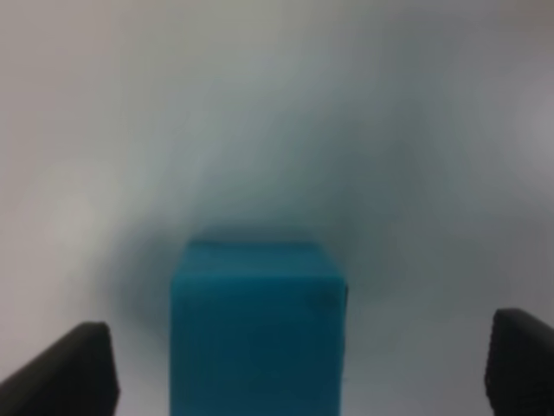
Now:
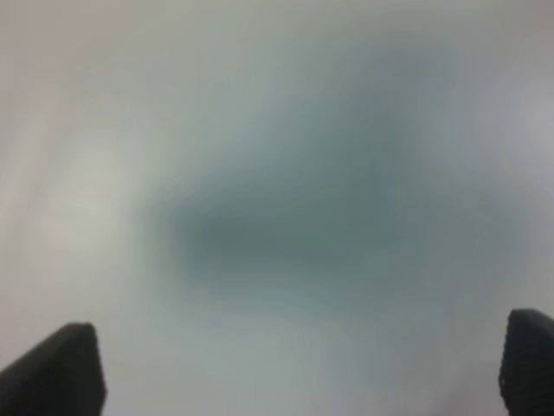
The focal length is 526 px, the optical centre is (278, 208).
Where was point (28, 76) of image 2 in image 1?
out of view
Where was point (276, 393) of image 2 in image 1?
out of view
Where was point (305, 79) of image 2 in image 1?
out of view
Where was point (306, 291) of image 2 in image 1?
out of view
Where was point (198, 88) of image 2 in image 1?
out of view
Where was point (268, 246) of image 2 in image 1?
out of view
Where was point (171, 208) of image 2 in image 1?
out of view
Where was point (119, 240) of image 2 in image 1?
out of view
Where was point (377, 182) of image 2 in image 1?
out of view
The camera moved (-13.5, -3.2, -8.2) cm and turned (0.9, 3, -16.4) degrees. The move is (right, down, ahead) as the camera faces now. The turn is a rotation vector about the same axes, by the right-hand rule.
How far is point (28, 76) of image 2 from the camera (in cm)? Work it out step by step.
Match in image 1: out of view, so can't triangulate
Depth ≈ 19.6 cm
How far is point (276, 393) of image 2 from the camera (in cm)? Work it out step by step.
Match in image 1: out of view, so can't triangulate
Depth ≈ 22.2 cm
